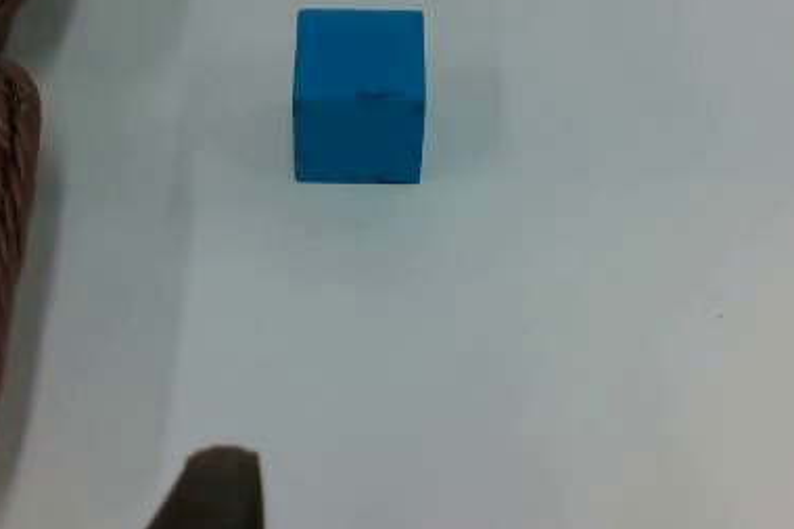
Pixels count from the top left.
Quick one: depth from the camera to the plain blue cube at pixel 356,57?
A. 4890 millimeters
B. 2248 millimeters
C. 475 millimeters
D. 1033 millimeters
C
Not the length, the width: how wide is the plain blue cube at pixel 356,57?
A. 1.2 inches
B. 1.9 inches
B
